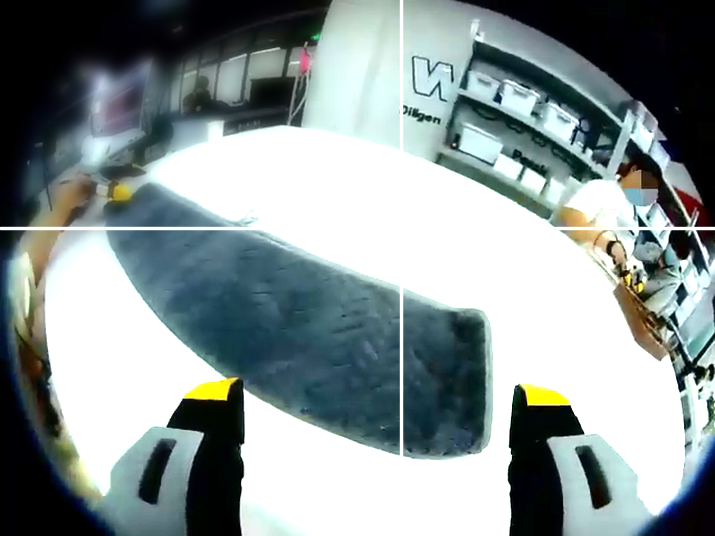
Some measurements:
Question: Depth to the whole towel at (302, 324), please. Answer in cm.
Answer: About 21.4 centimetres.

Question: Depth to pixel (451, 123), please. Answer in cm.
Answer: About 196.5 centimetres.

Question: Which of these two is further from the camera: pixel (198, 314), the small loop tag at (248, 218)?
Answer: The small loop tag at (248, 218).

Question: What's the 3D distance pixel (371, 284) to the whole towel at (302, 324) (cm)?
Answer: About 9.8 centimetres.

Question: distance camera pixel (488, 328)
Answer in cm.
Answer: About 22.0 centimetres.

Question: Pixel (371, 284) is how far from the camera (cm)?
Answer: About 27.6 centimetres.

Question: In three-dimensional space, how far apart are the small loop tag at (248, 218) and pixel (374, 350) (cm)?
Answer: About 27.6 centimetres.

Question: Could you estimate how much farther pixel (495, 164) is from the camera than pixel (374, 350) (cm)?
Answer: About 148.5 centimetres.

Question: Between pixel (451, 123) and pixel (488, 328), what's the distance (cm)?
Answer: About 251.7 centimetres.

